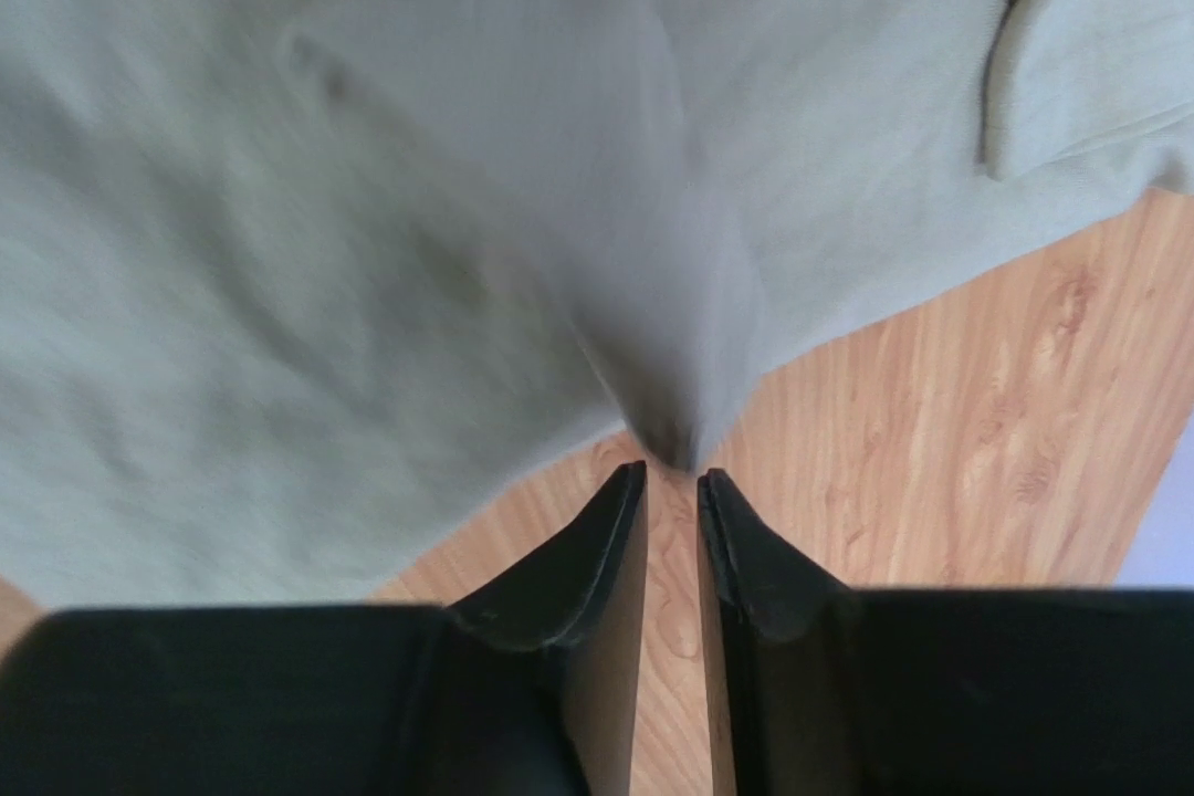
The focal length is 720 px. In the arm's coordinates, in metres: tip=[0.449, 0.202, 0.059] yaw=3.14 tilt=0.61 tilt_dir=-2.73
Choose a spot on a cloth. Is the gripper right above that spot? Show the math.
Cloth: at (305, 338)
Where the gripper would land: (603, 406)
Offset right in the image: about -0.055 m
Offset up in the image: about 0.036 m
Image right, in the arm's axes = (cos(yaw), sin(yaw)) = (cos(3.14), sin(3.14)) = (-1.000, 0.002)
Image up, in the arm's axes = (-sin(yaw), cos(yaw)) = (-0.002, -1.000)
Move = offset right * image right + offset up * image up = -0.055 * (-1.000, 0.002) + 0.036 * (-0.002, -1.000) = (0.055, -0.036) m
Target = tip + move = (0.449, 0.202) + (0.055, -0.036) = (0.504, 0.166) m
Distance to move = sqrt(0.055^2 + (-0.036)^2) = 0.066 m
Lined up (within 0.02 m)? 0.066 >= 0.02, so no
